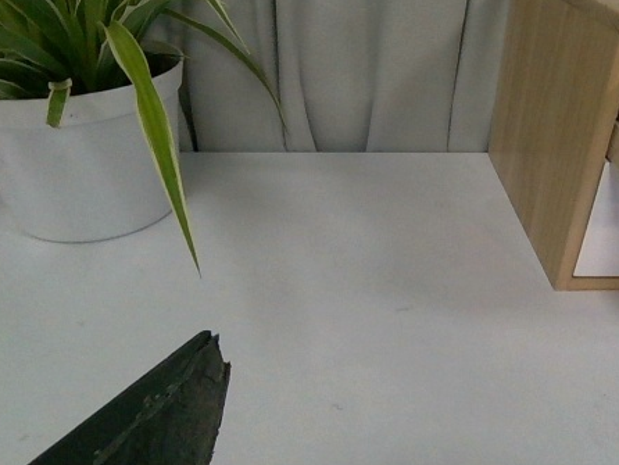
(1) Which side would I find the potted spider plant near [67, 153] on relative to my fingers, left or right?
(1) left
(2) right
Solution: 1
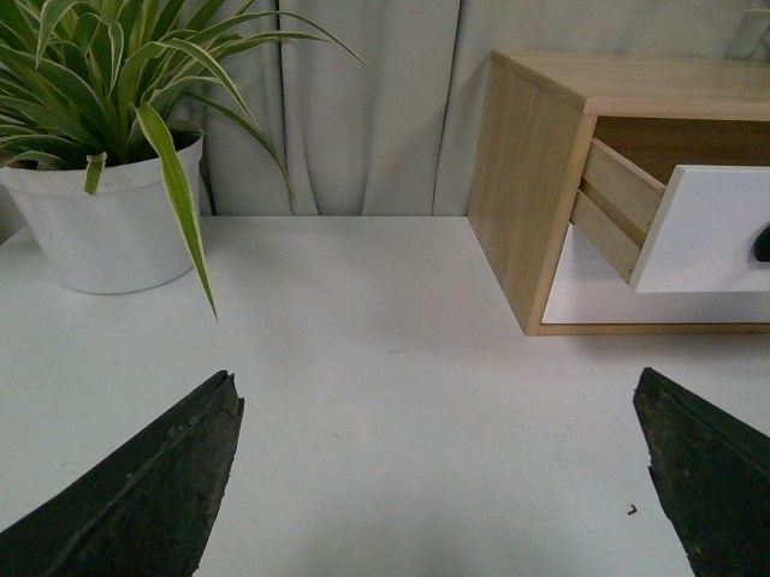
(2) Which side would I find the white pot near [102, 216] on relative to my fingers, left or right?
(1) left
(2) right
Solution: 1
